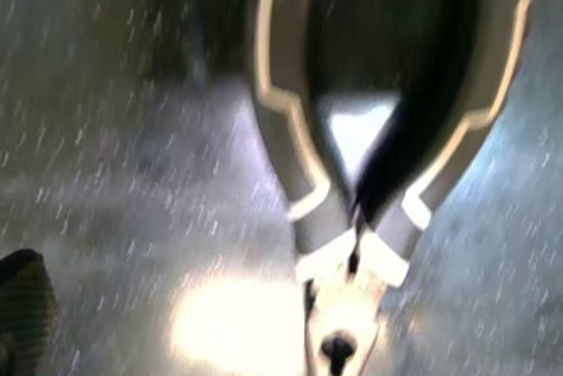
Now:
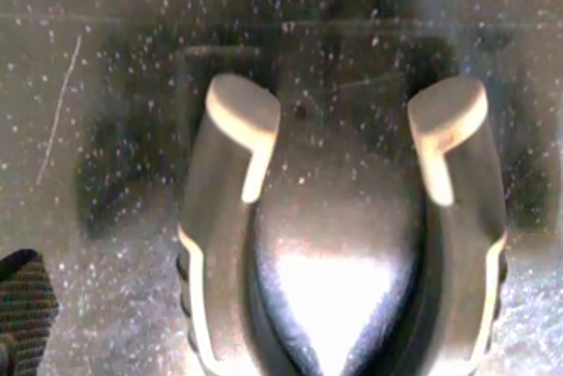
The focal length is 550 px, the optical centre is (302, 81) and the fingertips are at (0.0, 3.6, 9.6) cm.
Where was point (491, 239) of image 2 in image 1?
out of view
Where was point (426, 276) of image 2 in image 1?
[456, 46]
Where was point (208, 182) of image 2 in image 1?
out of view
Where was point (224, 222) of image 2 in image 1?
out of view
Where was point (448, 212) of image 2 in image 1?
out of view
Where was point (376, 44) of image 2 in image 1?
out of view
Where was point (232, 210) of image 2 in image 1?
out of view
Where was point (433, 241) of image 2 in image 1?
[467, 9]
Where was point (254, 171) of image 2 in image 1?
out of view
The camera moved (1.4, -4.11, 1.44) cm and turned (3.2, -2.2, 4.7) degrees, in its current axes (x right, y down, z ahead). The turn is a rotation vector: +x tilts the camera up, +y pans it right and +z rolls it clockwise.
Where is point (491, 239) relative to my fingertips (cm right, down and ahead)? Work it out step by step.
In image 1: out of view, so can't triangulate
Depth by eye ≈ 8.9 cm
Right of the camera = (x - centre x) * depth / focal length = (491 - 302) * 8.9 / 550 = 3.1 cm
Down from the camera = (y - centre y) * depth / focal length = (239 - 81) * 8.9 / 550 = 2.6 cm
From the fingertips = (right, down, depth) - fingertips = (3.1, 2.6, 8.9) - (0.0, 3.6, 9.6) = (3.1, -1.0, -0.7) cm
If I closed now, would that point be between the fingertips? maybe
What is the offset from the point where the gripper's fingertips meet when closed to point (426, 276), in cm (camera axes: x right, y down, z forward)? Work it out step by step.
In image 1: (456, 46)
Lens distortion: small
Without the rotation = (456, 46) rotated by (-3.2, 2.2, -4.7) degrees = (476, 63)
Shift in y = 63 - 276 = -213 px
Pixels from centre = 63 - 81 = -18 px
Depth = (focal length * move down - pixels from centre * move ahead) / shift = (550 * (-4.11) - (-18) * 1.44) / (-213) = (-2260.5 - (-25.92)) / (-213) = -2234.58 / (-213) = 10.5 cm
Right of the camera = (x - centre x) * depth / focal length = (426 - 302) * 10.5 / 550 = 2.4 cm
Down from the camera = (y - centre y) * depth / focal length = (276 - 81) * 10.5 / 550 = 3.7 cm
From the fingertips = (right, down, depth) - fingertips = (2.4, 3.7, 10.5) - (0.0, 3.6, 9.6) = (2.4, 0.1, 0.9) cm
If I closed now, would that point be between the fingertips? maybe
